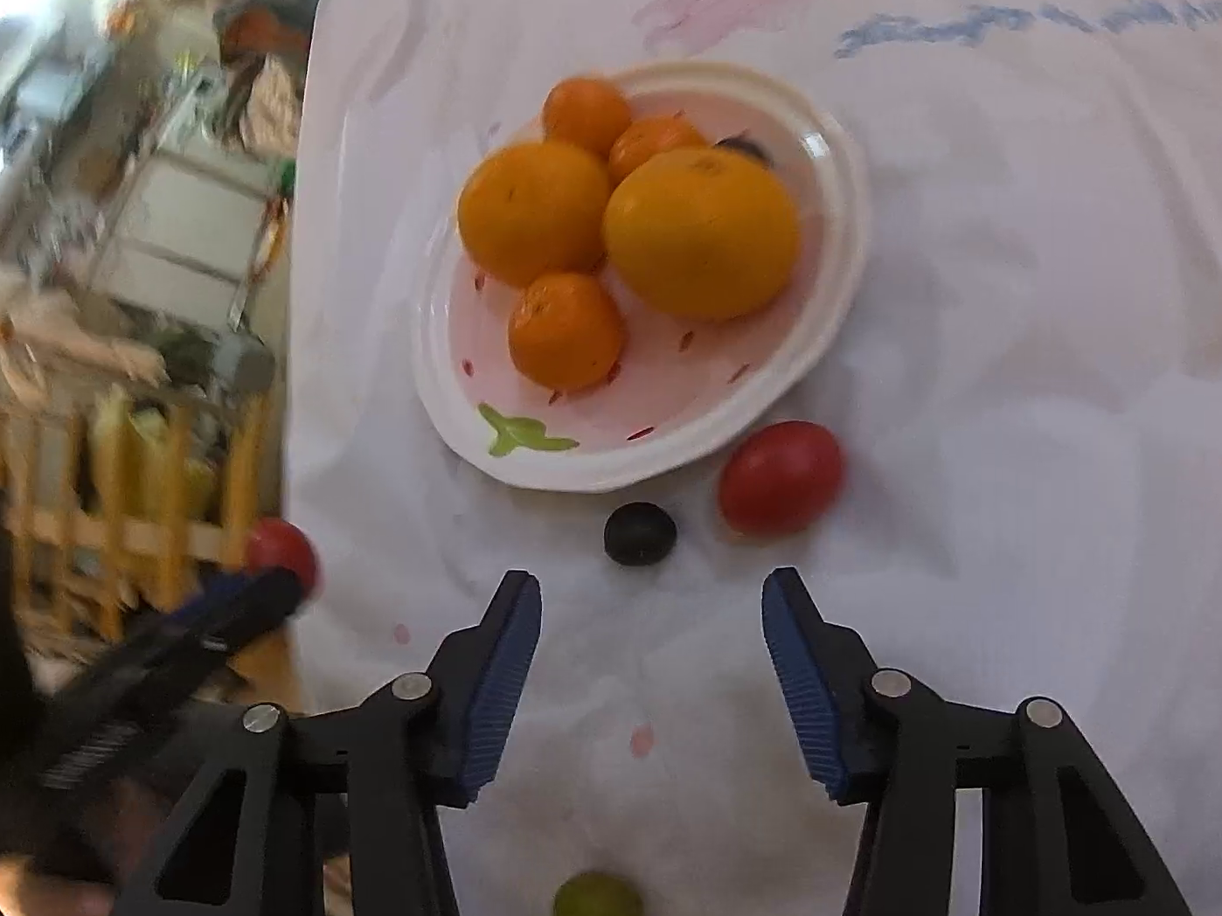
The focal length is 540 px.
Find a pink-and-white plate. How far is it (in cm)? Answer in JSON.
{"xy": [656, 460], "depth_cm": 15.9}
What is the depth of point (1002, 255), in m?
0.134
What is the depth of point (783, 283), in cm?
15.9
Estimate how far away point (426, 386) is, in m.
0.212
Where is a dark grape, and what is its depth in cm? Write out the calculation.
Position in the image: (640, 533)
Edge pixels: (603, 534), (677, 534)
Size in pixels = 677 - 603 = 74 px
Actual size ≈ 2.4 cm
Depth = focal length · actual size / size in pixels = 540 · 2.4 / 74 = 17.5 cm
